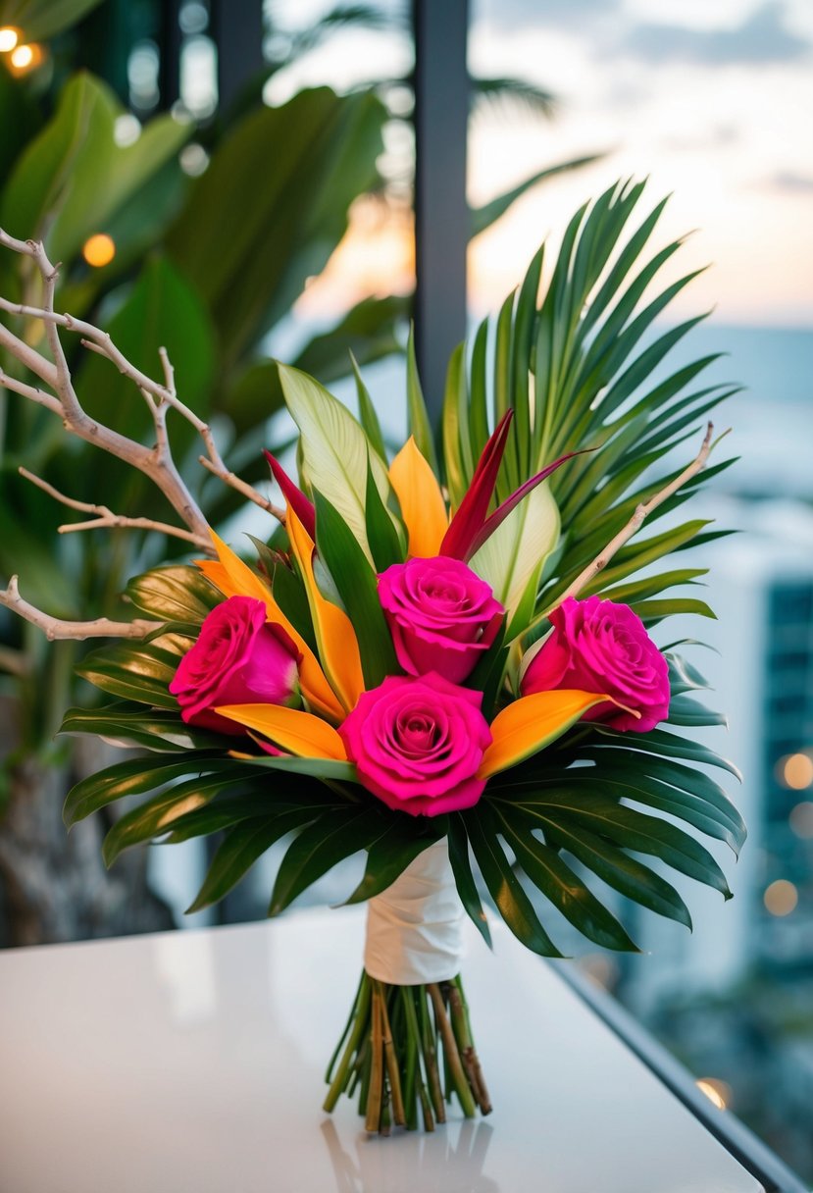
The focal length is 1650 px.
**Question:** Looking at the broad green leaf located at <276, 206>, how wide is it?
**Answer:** about 17.0 centimetres

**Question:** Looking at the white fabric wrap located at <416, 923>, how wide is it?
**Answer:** about 6.3 centimetres

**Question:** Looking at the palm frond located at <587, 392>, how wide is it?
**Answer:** about 19.5 centimetres

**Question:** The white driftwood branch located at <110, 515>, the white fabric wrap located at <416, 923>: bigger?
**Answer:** the white driftwood branch

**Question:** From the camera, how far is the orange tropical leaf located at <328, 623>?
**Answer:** about 99.5 centimetres

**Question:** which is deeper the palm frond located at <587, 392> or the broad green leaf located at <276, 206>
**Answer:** the broad green leaf

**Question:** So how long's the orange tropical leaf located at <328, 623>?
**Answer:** about 12.6 centimetres

